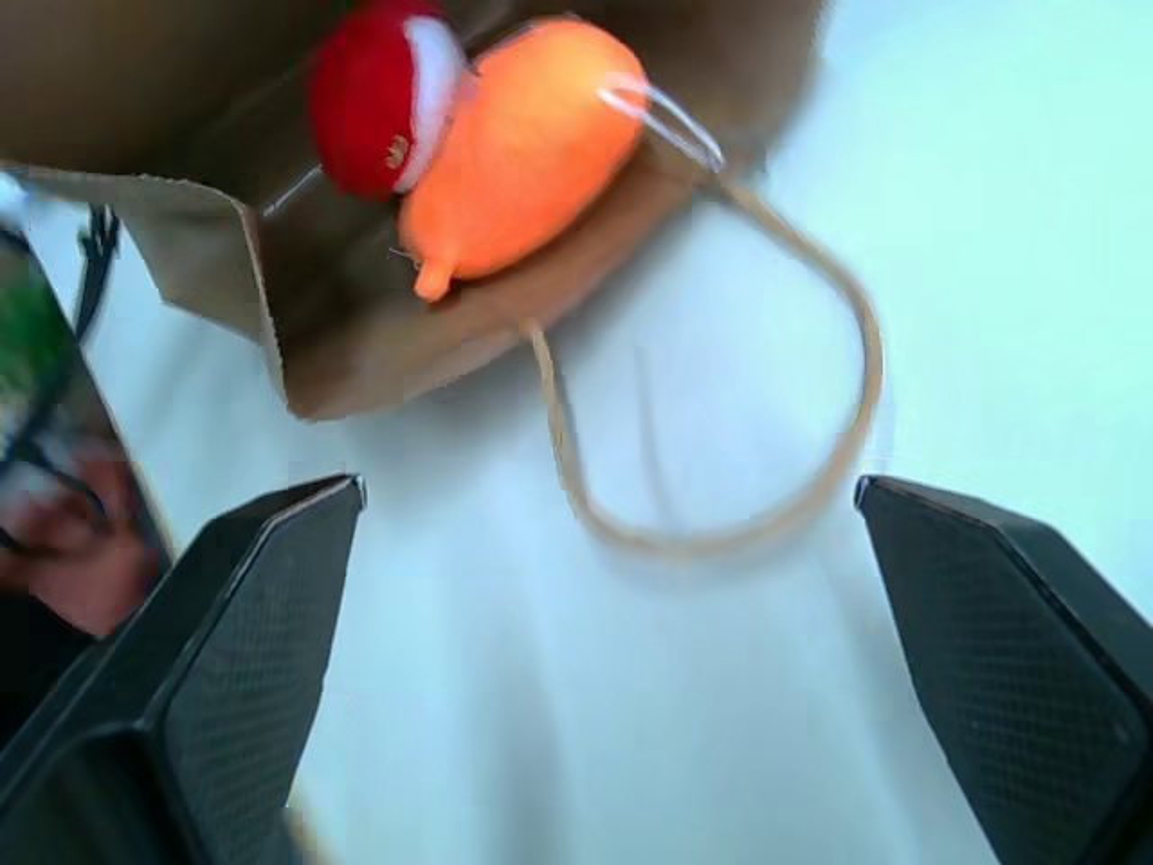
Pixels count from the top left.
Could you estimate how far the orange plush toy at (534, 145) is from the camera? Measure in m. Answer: 0.191 meters
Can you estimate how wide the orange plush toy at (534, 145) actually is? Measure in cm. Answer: 4.3 centimeters
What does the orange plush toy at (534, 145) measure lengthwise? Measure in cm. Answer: 8.5 centimeters
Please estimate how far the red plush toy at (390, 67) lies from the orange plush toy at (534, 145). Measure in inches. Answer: 1.7 inches
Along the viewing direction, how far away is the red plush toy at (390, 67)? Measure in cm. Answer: 18.9 centimeters
